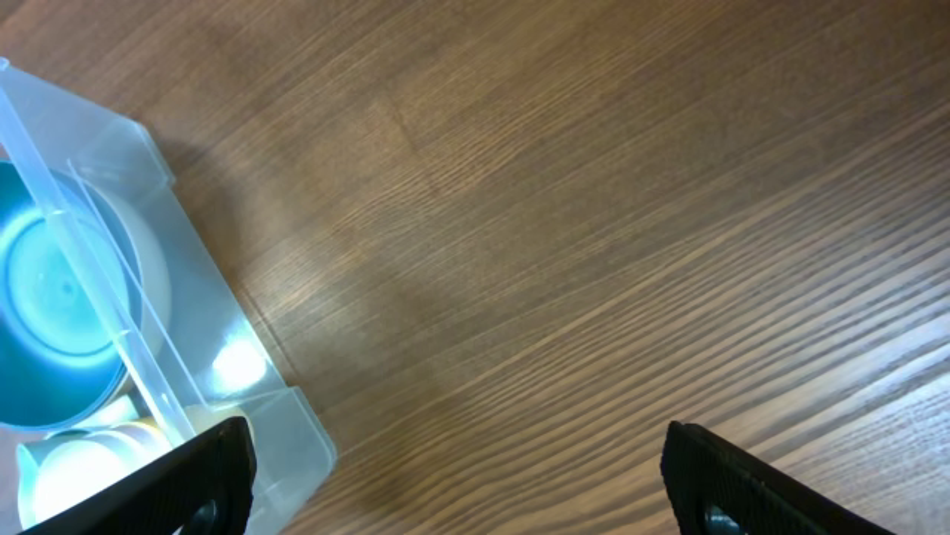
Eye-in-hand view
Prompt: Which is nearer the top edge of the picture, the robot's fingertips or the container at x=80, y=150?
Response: The container at x=80, y=150 is nearer the top of the picture than the robot's fingertips.

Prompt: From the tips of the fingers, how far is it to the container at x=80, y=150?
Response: The fingertips are 365 mm from the container at x=80, y=150.

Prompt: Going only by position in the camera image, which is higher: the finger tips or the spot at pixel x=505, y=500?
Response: In the camera image, the finger tips appear higher than the spot at pixel x=505, y=500.

